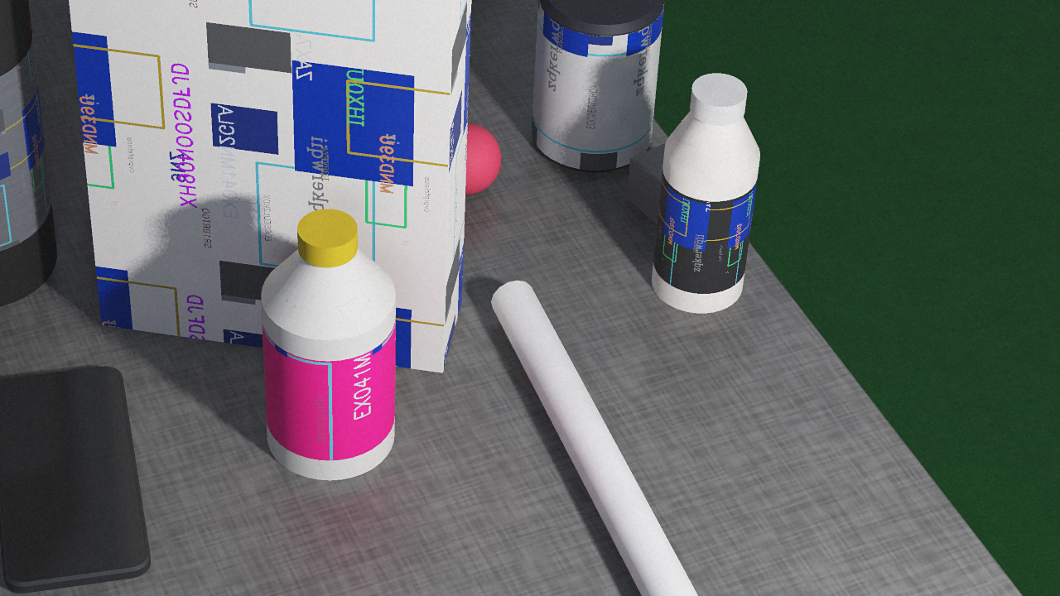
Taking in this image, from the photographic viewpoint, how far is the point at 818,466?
4.367 feet

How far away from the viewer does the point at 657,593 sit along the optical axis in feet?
4.038

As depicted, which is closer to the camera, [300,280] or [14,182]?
[300,280]

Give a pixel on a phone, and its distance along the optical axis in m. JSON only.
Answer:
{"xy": [69, 482], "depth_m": 1.288}

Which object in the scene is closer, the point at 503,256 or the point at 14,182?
the point at 14,182

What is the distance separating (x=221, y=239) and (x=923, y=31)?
6.790 feet

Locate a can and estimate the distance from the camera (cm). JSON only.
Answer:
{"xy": [595, 80], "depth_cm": 145.6}

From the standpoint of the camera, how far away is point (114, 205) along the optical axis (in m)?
1.327

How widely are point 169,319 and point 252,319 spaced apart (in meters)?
0.048

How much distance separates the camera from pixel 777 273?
2888mm

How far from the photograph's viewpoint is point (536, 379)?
1347mm

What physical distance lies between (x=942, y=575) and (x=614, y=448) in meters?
0.182

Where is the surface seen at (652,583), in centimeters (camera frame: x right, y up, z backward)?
(6.1, -14.2, -123.5)

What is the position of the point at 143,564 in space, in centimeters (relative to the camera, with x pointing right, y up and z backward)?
(-19.5, -13.5, -125.0)

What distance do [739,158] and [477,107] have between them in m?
0.251

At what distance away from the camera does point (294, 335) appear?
1.243 metres

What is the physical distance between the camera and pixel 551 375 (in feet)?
4.395

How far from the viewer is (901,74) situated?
3185mm

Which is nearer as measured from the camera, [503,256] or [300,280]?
[300,280]
